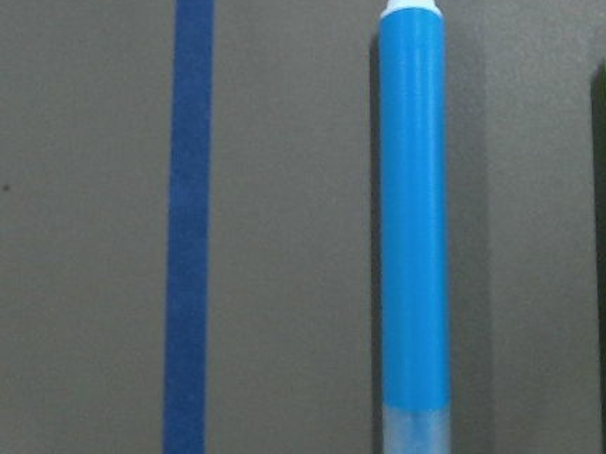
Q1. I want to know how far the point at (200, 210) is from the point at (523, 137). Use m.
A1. 0.083

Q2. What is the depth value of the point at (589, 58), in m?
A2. 0.158

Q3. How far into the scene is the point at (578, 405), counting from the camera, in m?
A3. 0.153

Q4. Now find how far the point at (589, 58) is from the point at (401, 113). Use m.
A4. 0.054

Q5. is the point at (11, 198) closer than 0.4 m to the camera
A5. Yes.

